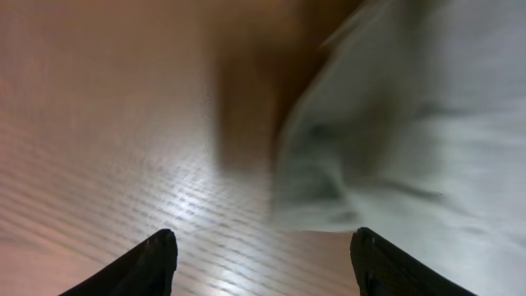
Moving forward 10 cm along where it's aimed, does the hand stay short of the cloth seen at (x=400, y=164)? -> no
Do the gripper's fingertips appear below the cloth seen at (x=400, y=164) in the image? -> yes
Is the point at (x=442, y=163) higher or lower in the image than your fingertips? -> higher
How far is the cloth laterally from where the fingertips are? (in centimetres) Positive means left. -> -8.2
